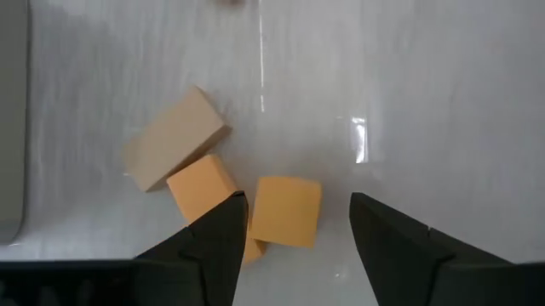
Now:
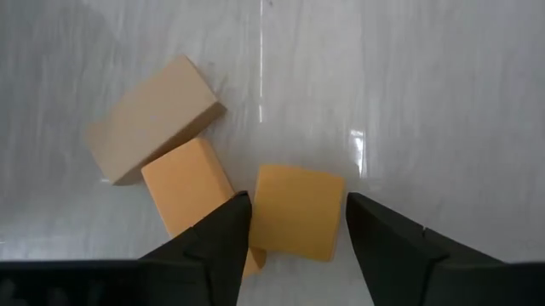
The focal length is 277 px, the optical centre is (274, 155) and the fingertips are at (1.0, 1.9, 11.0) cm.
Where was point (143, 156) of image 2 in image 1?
[167, 171]
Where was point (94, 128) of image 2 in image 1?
[127, 149]
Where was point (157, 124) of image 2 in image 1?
[177, 145]
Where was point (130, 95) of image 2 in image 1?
[154, 122]
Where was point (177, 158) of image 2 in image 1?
[194, 171]
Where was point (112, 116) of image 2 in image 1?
[141, 138]
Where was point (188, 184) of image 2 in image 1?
[205, 191]
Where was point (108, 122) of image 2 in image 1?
[138, 144]
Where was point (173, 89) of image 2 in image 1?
[188, 116]
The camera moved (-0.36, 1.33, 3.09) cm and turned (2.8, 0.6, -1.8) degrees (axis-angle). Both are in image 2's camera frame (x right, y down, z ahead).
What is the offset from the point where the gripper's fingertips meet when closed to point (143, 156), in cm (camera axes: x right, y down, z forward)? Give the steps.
Same point in image 1: (167, 171)
Lens distortion: small
Corrected for the turn = (167, 171) rotated by (-2.8, -0.6, 1.8) degrees = (163, 181)
Parallax in y = 181 - 156 = 25 px
Pixels from centre = 181 - 155 = 26 px
Depth = (focal length × move down - pixels from centre × move ahead) / parallax = (277 × 1.33 - 26 × 3.09) / 25 = (368.41 - 80.34) / 25 = 288.07 / 25 = 11.5 cm
Right of the camera = (x - centre x) × depth / focal length = (143 - 274) × 11.5 / 277 = -5.4 cm
Down from the camera = (y - centre y) × depth / focal length = (156 - 155) × 11.5 / 277 = 0.0 cm
From the fingertips = (right, down, depth) - fingertips = (-5.4, 0.0, 11.5) - (1.0, 1.9, 11.0) = (-6.4, -1.9, 0.5) cm
Between the fingers? no
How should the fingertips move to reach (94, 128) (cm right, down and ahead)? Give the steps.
Same point in image 1: (127, 149)
Lens distortion: small
Corrected for the turn = (127, 149) rotated by (-2.8, -0.6, 1.8) degrees = (123, 158)
Parallax in y = 158 - 128 = 30 px
Pixels from centre = 158 - 155 = 3 px
Depth = (focal length × move down - pixels from centre × move ahead) / parallax = (277 × 1.33 - 3 × 3.09) / 30 = (368.41 - 9.27) / 30 = 359.14 / 30 = 12.0 cm
Right of the camera = (x - centre x) × depth / focal length = (94 - 274) × 12.0 / 277 = -7.8 cm
Down from the camera = (y - centre y) × depth / focal length = (128 - 155) × 12.0 / 277 = -1.2 cm
From the fingertips = (right, down, depth) - fingertips = (-7.8, -1.2, 12.0) - (1.0, 1.9, 11.0) = (-8.8, -3.1, 1.0) cm
Between the fingers? no
